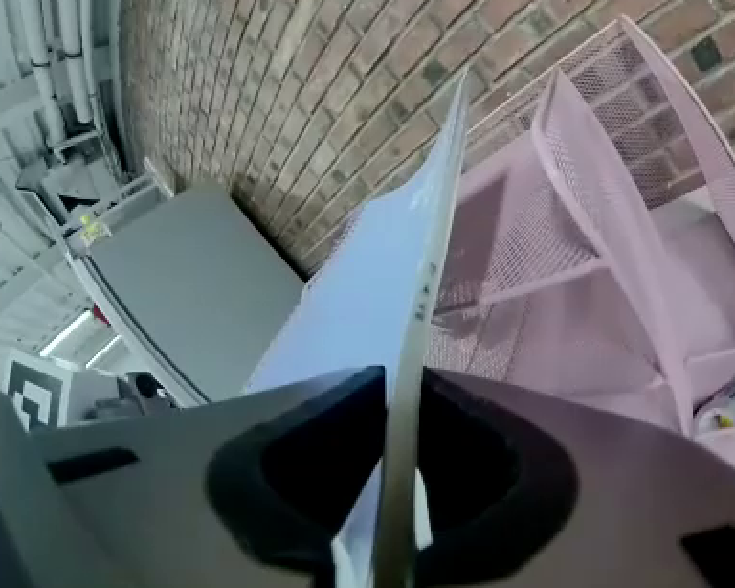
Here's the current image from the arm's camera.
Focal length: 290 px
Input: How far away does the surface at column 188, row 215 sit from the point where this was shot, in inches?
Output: 33.4in
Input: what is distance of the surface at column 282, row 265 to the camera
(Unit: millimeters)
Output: 994mm
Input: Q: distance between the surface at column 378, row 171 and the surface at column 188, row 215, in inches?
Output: 25.9in
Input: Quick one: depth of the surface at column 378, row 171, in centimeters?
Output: 59.9cm
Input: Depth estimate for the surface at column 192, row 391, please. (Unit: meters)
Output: 0.773m
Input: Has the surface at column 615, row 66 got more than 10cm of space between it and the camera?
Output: yes
